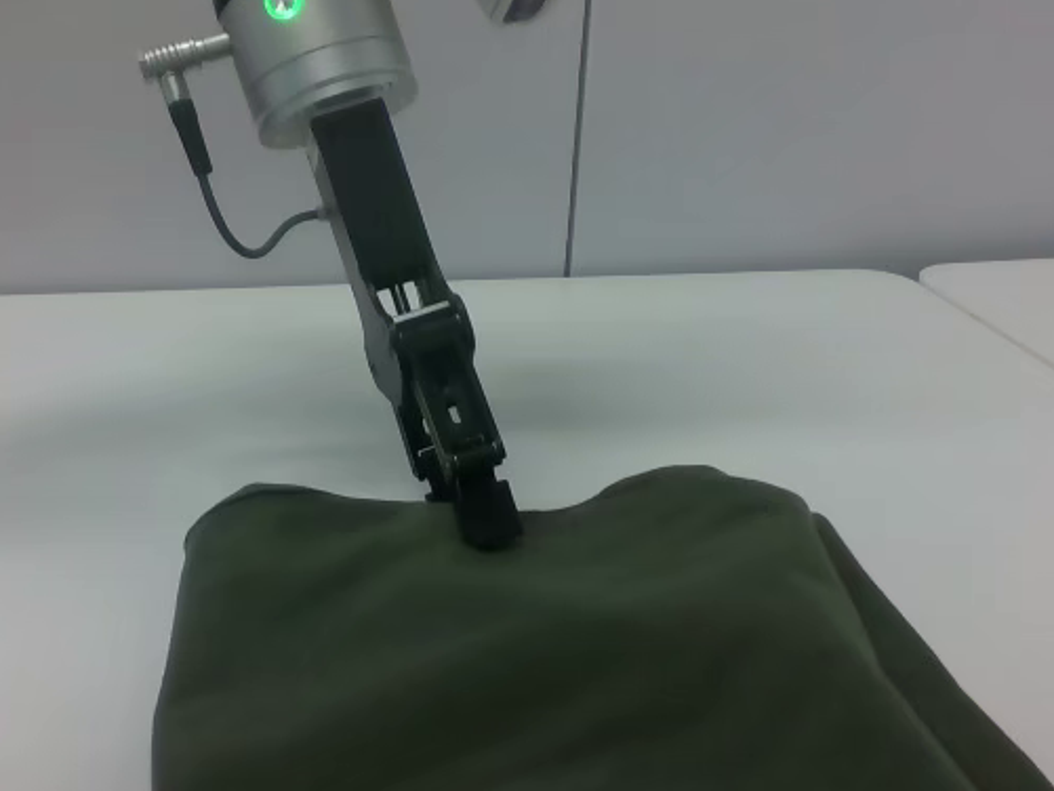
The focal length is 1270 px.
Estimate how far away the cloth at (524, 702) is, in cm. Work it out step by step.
Actual span ≈ 23.8 cm
Edge pixels: (160, 702), (970, 702)
Apparent span = 970 - 160 = 810 px
Depth = focal length × actual span / apparent span = 1270 × 23.8 / 810 = 37.3 cm
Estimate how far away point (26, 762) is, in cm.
36.5
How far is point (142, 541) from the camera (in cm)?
47.6
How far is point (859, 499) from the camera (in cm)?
51.9
